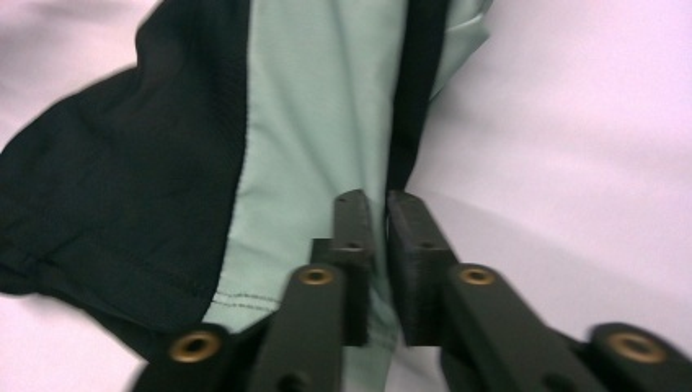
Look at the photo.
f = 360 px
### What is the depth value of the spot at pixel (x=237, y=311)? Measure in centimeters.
14.7

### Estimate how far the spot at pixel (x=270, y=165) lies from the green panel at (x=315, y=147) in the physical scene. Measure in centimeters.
3.1

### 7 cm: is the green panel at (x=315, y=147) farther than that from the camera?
yes

